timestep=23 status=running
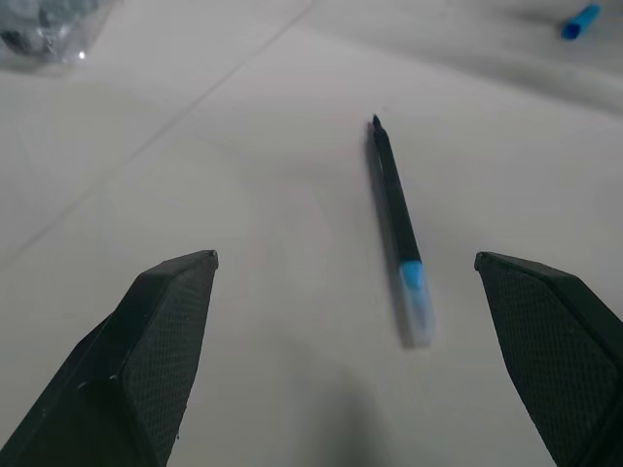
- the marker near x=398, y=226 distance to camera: 17.5 cm
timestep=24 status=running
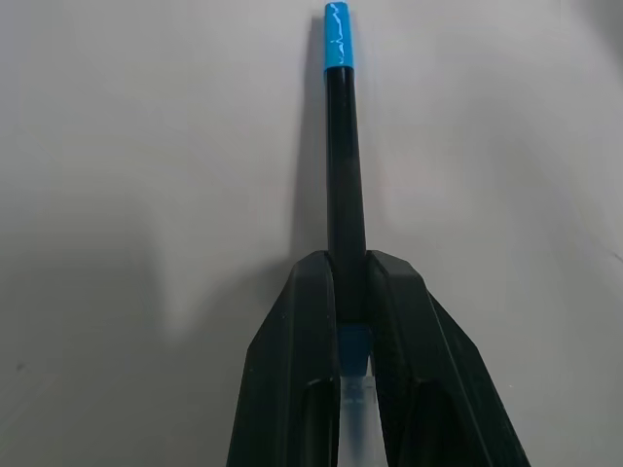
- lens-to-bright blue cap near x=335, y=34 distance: 12.1 cm
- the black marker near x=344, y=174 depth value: 10.0 cm
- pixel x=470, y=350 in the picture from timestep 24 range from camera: 6.5 cm
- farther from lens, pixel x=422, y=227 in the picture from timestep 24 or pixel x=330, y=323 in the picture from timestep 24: pixel x=422, y=227 in the picture from timestep 24
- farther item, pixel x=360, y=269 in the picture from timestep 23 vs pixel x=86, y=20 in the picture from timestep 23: pixel x=86, y=20 in the picture from timestep 23
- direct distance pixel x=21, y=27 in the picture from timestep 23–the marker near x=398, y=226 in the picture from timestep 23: 35.2 cm
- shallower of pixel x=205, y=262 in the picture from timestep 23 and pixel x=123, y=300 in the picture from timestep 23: pixel x=123, y=300 in the picture from timestep 23
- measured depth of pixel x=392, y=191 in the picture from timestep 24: 12.2 cm
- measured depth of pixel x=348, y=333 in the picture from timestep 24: 8.4 cm
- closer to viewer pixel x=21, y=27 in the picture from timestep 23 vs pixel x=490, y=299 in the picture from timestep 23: pixel x=490, y=299 in the picture from timestep 23
